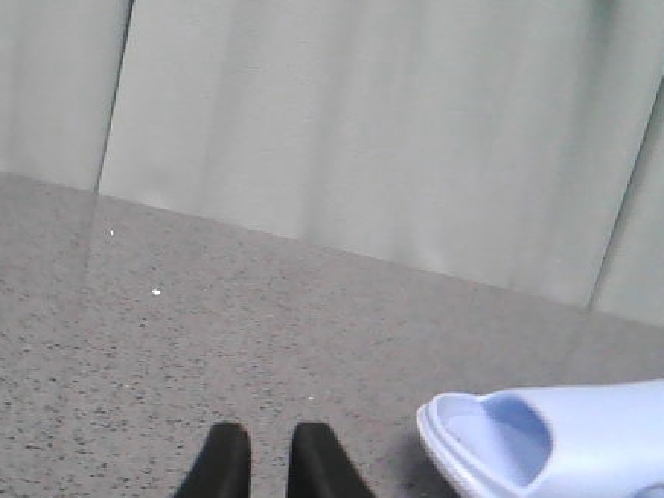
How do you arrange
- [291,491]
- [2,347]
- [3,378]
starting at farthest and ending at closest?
[2,347]
[3,378]
[291,491]

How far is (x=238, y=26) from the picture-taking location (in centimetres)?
58.1

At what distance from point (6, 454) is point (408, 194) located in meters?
0.44

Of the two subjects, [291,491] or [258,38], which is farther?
[258,38]

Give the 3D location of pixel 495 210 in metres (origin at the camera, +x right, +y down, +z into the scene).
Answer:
(0.137, -0.032, 0.648)

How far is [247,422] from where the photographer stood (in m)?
0.34

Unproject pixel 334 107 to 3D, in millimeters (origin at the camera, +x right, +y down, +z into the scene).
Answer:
(2, -116, 620)

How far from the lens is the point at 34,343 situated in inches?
13.83

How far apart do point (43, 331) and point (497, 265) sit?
1.353 ft

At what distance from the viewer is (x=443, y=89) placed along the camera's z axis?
0.62 m

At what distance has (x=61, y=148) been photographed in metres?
0.60

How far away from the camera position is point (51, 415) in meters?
0.30

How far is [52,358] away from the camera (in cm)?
34.3

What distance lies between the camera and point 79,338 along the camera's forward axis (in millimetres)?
369

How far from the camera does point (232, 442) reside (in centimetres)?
10.1

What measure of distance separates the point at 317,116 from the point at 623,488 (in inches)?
15.73

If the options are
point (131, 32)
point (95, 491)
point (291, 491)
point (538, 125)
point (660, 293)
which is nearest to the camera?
point (291, 491)

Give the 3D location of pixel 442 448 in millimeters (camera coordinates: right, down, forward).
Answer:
(44, 80, 303)

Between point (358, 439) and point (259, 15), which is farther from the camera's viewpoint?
point (259, 15)

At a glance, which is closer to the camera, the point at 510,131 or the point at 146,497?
the point at 146,497

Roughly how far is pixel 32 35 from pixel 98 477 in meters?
0.42

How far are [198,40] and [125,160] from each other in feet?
0.38

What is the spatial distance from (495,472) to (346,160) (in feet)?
1.24
